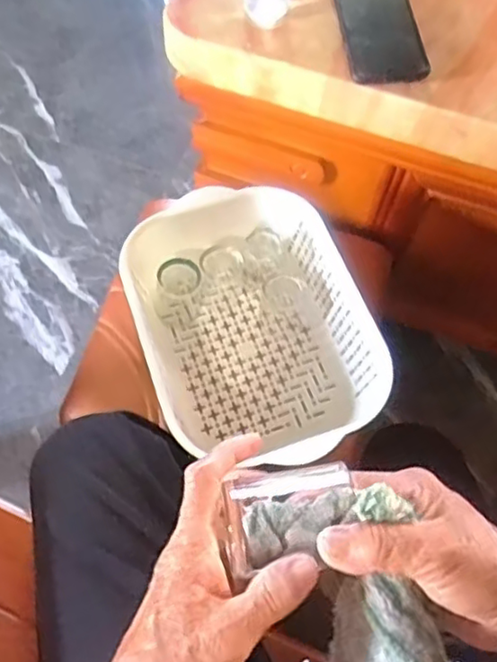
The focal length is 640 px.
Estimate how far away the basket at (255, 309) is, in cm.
66.8
